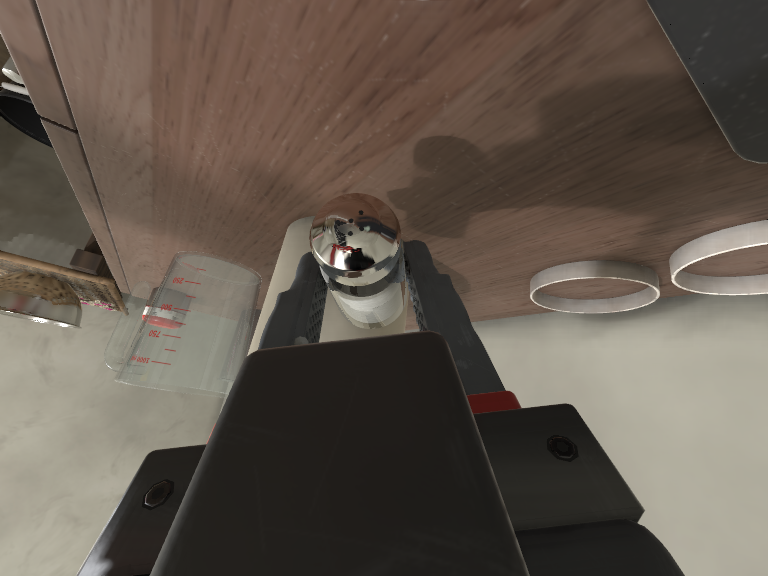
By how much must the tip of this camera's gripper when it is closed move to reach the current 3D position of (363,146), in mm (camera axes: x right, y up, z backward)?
(-1, 60, -6)

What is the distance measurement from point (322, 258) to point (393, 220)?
0.093 feet

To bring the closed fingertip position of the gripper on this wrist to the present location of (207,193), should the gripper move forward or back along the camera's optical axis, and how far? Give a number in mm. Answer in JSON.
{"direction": "forward", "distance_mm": 77}

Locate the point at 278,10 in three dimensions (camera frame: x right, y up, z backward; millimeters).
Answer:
(-37, 97, -117)

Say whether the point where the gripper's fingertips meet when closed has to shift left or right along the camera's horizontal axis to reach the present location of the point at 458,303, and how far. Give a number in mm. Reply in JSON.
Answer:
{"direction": "right", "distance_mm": 35}

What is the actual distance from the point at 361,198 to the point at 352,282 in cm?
3.0

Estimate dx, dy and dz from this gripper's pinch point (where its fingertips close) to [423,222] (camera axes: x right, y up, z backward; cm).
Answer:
(3.8, 3.3, -6.9)

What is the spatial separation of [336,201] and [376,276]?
30 millimetres

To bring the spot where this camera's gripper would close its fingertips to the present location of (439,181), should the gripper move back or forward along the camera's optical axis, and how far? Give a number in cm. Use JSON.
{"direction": "forward", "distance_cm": 2.3}

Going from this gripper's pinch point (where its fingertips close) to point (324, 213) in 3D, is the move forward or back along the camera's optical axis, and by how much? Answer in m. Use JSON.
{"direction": "back", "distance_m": 0.050}

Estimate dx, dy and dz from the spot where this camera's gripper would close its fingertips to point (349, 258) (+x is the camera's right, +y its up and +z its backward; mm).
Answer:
(-2, -4, 55)

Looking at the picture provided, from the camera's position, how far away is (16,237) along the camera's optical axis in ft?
4.60

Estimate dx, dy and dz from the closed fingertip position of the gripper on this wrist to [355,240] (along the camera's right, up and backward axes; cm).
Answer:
(0.0, 0.2, 5.7)

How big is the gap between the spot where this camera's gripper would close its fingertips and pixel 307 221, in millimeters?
105

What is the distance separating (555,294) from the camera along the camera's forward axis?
12.84 inches

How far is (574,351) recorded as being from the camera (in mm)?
347

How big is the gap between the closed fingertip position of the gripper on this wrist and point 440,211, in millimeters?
79

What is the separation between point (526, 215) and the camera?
0.21 m

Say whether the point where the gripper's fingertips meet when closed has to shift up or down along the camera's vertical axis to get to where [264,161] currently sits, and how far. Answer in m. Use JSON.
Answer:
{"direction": "up", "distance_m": 0.062}

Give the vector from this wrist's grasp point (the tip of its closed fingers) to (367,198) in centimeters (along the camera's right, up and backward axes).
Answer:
(0.4, 1.9, 4.8)
